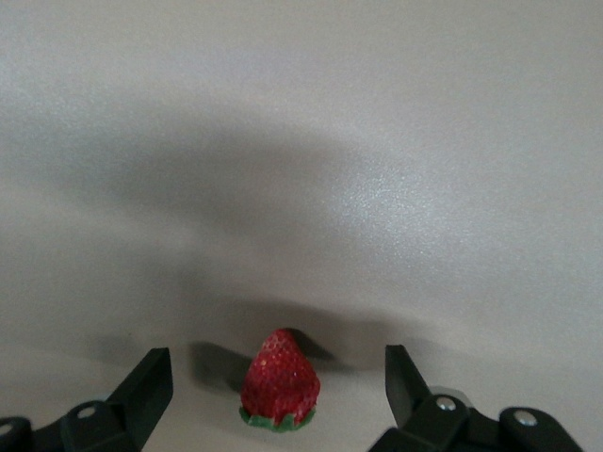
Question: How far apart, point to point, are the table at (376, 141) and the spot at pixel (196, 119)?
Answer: 0.074 m

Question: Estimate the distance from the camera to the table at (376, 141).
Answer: 0.150 m

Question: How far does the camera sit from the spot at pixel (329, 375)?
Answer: 0.159 m

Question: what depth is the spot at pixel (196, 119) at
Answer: 0.147 m

